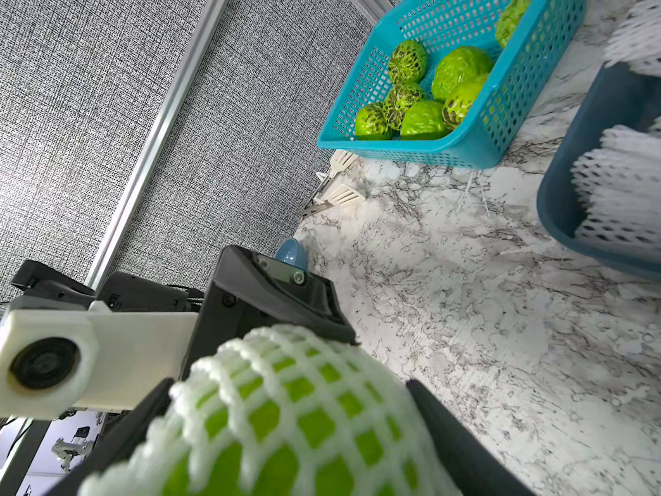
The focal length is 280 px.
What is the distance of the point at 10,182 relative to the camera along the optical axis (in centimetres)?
51.2

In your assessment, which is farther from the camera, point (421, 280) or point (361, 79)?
point (361, 79)

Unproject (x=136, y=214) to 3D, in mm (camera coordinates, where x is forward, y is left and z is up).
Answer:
(643, 492, 80)

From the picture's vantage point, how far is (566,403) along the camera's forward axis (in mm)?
247

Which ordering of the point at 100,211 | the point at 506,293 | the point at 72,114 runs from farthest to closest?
the point at 100,211 → the point at 72,114 → the point at 506,293

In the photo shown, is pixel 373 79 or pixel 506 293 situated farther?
pixel 373 79

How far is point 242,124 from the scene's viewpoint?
689 millimetres

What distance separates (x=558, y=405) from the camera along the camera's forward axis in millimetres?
250

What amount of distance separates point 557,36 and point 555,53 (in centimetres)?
1.7

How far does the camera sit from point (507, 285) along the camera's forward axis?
1.022ft

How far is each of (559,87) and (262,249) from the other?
0.679m

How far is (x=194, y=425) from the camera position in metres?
0.059

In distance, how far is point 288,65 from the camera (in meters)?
0.696

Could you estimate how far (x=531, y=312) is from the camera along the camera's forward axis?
28.7 cm

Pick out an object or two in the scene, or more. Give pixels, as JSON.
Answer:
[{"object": "netted custard apple", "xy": [274, 430]}]

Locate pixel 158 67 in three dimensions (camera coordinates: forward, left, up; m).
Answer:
(0.572, 0.389, 0.381)

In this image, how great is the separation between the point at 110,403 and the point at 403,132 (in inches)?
17.04

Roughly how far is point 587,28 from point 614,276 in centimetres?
27.9
